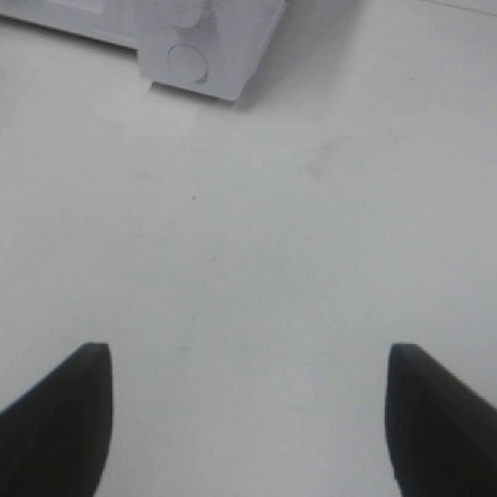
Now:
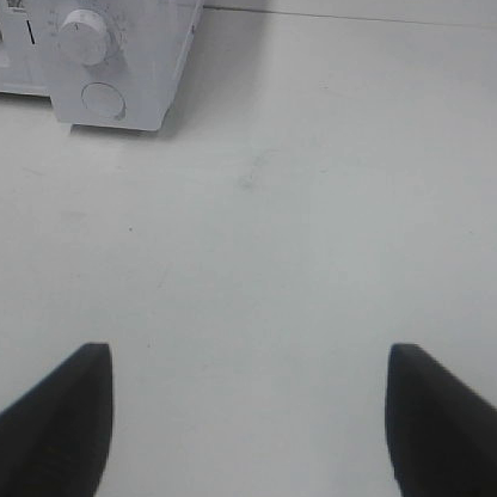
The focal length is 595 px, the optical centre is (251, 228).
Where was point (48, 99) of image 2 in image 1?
[134, 52]
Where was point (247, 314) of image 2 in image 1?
[295, 302]
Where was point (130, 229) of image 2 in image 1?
[194, 197]
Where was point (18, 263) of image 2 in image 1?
[84, 212]
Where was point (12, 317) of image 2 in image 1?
[72, 263]
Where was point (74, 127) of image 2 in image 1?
[154, 84]
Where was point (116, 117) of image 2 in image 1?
[197, 81]
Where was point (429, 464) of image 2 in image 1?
on the gripper
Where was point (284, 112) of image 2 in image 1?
[366, 100]
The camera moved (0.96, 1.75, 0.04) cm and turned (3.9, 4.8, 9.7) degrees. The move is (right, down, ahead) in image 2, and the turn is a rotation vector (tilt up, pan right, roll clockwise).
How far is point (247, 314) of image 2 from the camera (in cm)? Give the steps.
In image 1: (295, 302)
Lens distortion: small
With the camera's turn undone = (295, 302) rotated by (-3.9, -4.8, -9.7) degrees = (261, 339)
Parallax in y = 339 - 314 = 25 px
Pixels from centre = 339 - 228 = 111 px
Depth = (focal length * move down - pixels from centre * move ahead) / parallax = (595 * 1.75 - 111 * 0.04) / 25 = (1041.25 - 4.44) / 25 = 1036.81 / 25 = 41.5 cm
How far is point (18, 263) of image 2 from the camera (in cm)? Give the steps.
In image 1: (84, 212)
Lens distortion: small
With the camera's turn undone = (84, 212) rotated by (-3.9, -4.8, -9.7) degrees = (32, 286)
Parallax in y = 286 - 263 = 23 px
Pixels from centre = 286 - 228 = 58 px
Depth = (focal length * move down - pixels from centre * move ahead) / parallax = (595 * 1.75 - 58 * 0.04) / 23 = (1041.25 - 2.32) / 23 = 1038.93 / 23 = 45.2 cm
